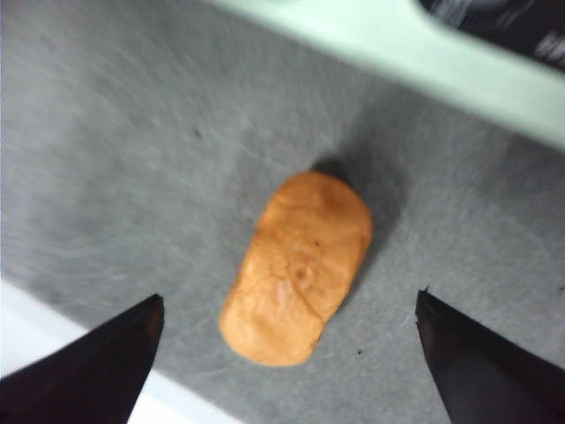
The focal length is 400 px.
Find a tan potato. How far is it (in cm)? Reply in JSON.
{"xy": [311, 240], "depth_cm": 16.5}
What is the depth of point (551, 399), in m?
0.069
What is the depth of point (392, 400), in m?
0.213
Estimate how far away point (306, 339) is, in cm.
17.1
